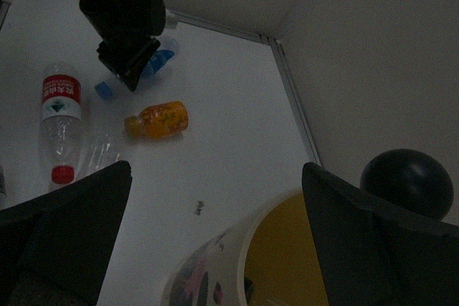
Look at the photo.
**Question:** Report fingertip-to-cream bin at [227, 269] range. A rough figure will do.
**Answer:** 0.18 m.

